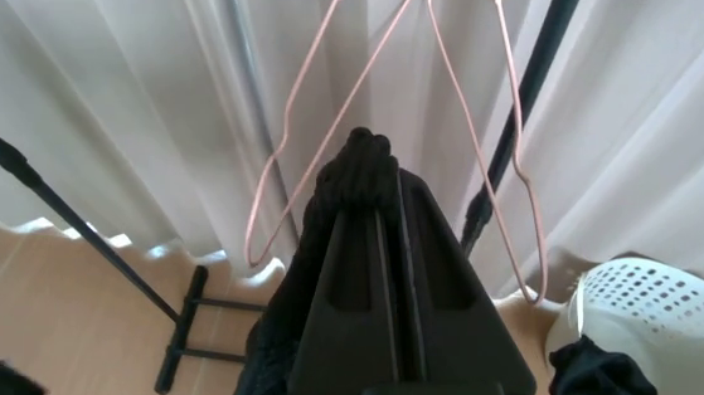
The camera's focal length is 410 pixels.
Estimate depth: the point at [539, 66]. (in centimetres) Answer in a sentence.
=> The depth is 38.1 centimeters.
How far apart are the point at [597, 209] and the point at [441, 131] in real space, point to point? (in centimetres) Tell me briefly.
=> Straight line: 42.5 centimeters.
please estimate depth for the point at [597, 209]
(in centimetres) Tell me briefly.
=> Depth: 92.7 centimeters.
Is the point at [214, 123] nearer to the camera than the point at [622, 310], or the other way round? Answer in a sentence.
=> Pretty sure it's the point at [214, 123].
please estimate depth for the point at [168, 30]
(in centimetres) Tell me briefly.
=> Roughly 67.9 centimeters.
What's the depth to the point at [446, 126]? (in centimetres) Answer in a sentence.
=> Its depth is about 79.8 centimeters.
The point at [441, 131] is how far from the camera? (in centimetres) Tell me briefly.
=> Roughly 81.4 centimeters from the viewpoint.
